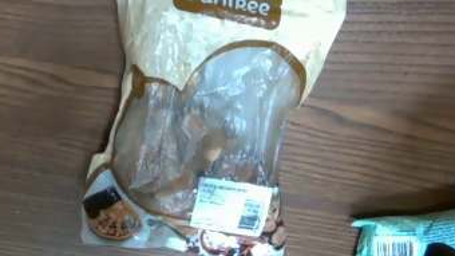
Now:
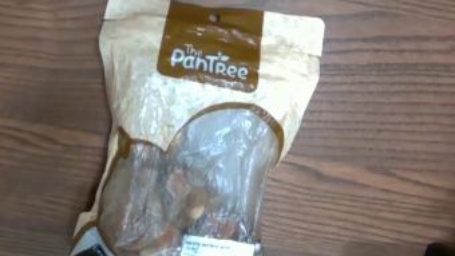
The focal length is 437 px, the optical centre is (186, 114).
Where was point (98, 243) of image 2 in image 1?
[112, 185]
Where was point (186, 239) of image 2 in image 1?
[202, 181]
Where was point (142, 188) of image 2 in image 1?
[157, 129]
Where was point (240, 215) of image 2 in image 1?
[258, 157]
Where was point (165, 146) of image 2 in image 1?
[181, 86]
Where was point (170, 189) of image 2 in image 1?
[186, 130]
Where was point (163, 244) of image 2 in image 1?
[179, 186]
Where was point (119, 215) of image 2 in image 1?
[134, 156]
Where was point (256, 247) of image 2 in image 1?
[274, 190]
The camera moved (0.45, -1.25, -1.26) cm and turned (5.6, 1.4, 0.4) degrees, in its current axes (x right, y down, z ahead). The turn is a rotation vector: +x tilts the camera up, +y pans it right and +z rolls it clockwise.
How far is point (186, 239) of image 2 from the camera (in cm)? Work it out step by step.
In image 1: (202, 181)
Lens distortion: small
Without the rotation = (202, 181) rotated by (-5.6, -1.4, -0.4) degrees = (192, 225)
Shift in y = 225 − 239 = -14 px
Pixels from centre = 225 − 114 = 111 px
Depth = (focal length × move down − pixels from centre × move ahead) / shift = (437 × (-1.25) − 111 × (-1.26)) / (-14) = (-546.25 − (-139.86)) / (-14) = -406.39 / (-14) = 29.0 cm
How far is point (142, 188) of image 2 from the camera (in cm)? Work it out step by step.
In image 1: (157, 129)
Lens distortion: small
Without the rotation = (157, 129) rotated by (-5.6, -1.4, -0.4) degrees = (146, 172)
Shift in y = 172 − 188 = -16 px
Pixels from centre = 172 − 114 = 58 px
Depth = (focal length × move down − pixels from centre × move ahead) / shift = (437 × (-1.25) − 58 × (-1.26)) / (-16) = (-546.25 − (-73.08)) / (-16) = -473.17 / (-16) = 29.6 cm
